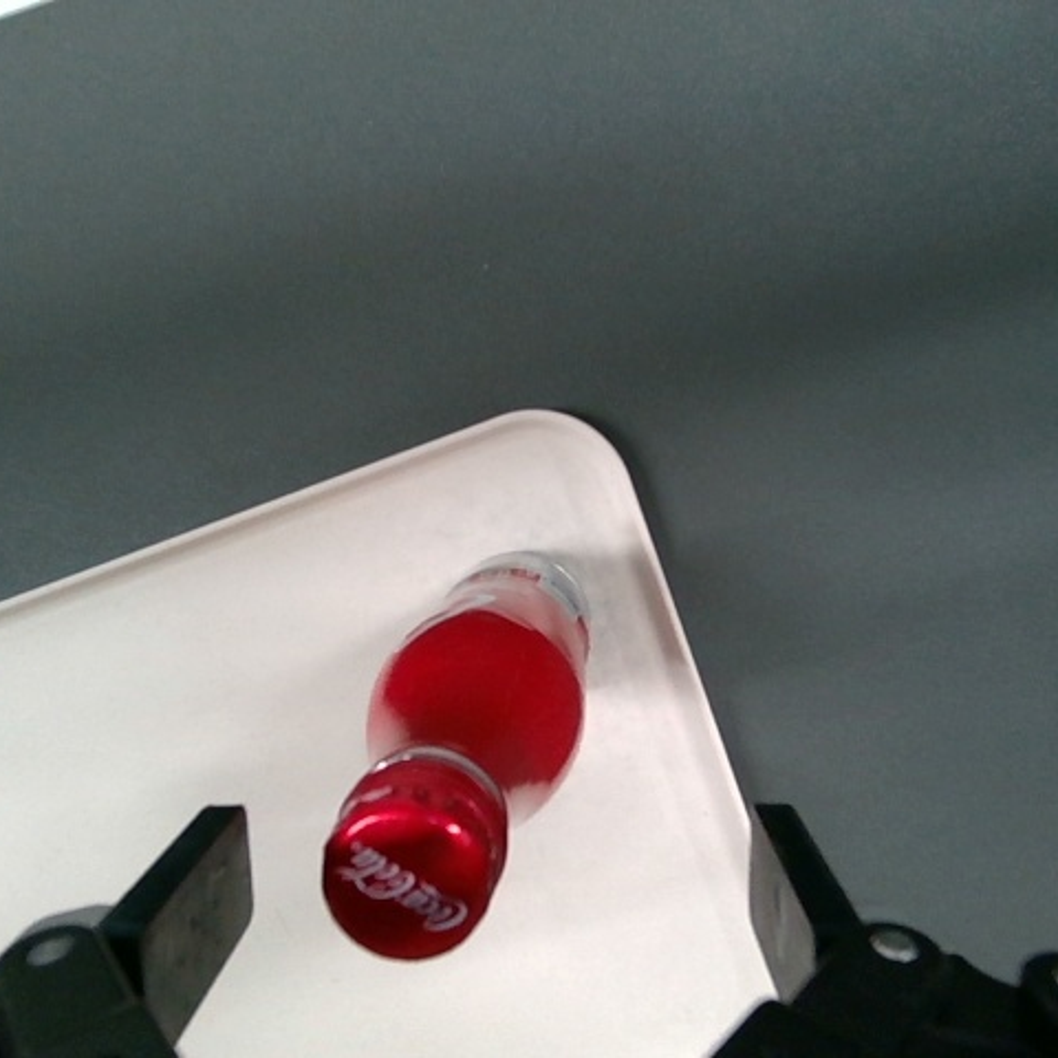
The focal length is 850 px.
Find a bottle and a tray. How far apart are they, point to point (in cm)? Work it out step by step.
Bottle: pixel (477, 699), depth ≈ 18.1 cm
Tray: pixel (27, 748), depth ≈ 31.5 cm
Gap across the image ≈ 18.5 cm
Depth gap = 31.5 - 18.1 = 13.4 cm
Total distance = sqrt(gap across the image^2 + depth gap^2) = sqrt(18.5^2 + 13.4^2) = 22.8 cm
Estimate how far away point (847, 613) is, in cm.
30.4
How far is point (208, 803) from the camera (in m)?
0.315
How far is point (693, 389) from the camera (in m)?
0.297
